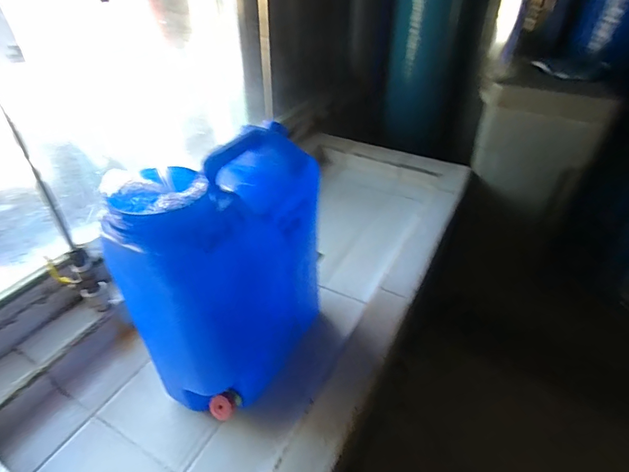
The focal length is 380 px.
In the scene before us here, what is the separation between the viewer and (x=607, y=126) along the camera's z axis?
0.86 metres

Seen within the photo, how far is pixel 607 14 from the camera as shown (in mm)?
953

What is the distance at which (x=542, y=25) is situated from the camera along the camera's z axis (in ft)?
3.68

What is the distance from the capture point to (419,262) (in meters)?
0.82

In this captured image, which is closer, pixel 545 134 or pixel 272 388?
pixel 272 388

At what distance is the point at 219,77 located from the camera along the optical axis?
201.5 centimetres

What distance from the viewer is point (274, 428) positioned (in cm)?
60.8

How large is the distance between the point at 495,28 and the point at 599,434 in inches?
57.86

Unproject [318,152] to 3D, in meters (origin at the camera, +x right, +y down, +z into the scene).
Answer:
(0.016, -0.287, 1.289)

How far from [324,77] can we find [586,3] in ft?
3.06

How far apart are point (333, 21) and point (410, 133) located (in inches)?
20.85

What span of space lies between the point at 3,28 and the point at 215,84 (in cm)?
156.5

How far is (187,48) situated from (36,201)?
1.51m

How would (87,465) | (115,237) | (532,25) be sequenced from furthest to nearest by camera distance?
(532,25)
(87,465)
(115,237)

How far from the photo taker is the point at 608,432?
1.34m

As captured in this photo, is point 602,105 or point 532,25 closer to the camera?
point 602,105

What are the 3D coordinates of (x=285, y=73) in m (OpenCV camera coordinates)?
(-0.095, -0.545, 1.269)

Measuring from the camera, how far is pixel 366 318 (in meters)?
0.72

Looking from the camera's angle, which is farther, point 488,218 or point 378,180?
point 488,218

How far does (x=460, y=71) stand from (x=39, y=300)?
1.36 m

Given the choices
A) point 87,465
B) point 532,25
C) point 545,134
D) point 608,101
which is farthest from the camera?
point 532,25

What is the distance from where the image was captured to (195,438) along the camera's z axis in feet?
2.00

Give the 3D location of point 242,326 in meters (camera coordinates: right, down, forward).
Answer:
(-0.109, 0.137, 0.573)
